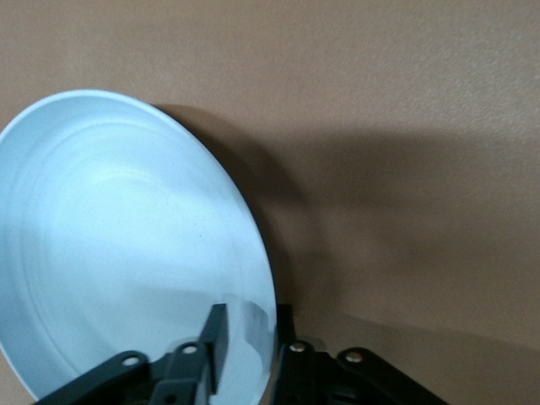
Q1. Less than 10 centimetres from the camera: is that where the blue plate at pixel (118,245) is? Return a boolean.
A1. False

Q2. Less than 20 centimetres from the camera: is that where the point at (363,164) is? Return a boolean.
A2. True

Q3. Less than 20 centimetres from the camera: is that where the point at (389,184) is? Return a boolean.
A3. True

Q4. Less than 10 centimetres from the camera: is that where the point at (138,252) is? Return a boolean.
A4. False

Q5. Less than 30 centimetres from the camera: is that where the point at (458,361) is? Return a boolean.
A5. True

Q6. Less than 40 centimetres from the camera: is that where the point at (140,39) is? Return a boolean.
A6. True

